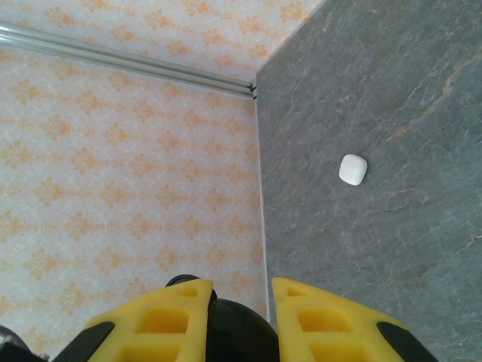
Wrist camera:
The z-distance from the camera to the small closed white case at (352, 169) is 46.2cm.
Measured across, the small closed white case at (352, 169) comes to 4.1cm.
